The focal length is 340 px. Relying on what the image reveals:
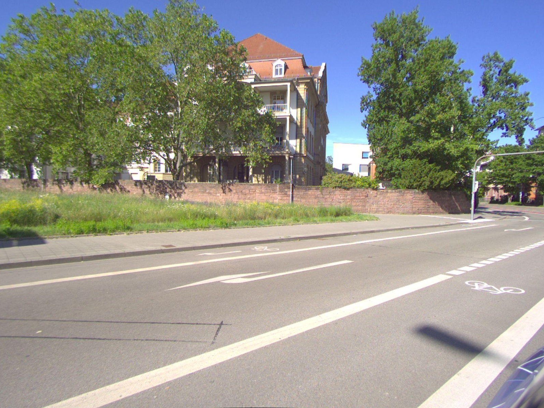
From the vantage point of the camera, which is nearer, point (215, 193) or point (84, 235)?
point (84, 235)

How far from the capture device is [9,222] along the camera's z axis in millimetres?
10242

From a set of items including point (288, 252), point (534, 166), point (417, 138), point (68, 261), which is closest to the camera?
point (68, 261)

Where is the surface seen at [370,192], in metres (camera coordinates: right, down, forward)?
(8.83, -0.96, 30.82)

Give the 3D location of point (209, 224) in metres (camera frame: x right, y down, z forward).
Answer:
(-2.58, 0.80, 13.77)

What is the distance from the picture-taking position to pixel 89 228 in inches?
422

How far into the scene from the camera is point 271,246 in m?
10.8

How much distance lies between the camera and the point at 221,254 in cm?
907

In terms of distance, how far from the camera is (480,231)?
17.2 m

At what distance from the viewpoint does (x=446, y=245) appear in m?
11.8

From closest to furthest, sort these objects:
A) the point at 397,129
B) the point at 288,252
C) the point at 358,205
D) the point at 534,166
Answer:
1. the point at 288,252
2. the point at 358,205
3. the point at 397,129
4. the point at 534,166

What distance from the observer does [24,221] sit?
10840mm

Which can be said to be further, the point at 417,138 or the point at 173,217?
the point at 417,138

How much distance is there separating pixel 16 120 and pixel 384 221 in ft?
123

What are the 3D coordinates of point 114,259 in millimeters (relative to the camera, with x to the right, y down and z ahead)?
(-3864, 1305, 8140)

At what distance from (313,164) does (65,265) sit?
4598 cm

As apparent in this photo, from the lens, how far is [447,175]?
31955mm

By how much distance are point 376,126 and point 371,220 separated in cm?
2375

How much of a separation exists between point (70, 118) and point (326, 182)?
2569cm

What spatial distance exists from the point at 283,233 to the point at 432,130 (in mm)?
26680

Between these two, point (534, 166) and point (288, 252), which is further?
point (534, 166)

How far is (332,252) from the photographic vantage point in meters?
9.80

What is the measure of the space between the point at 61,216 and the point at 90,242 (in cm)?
327
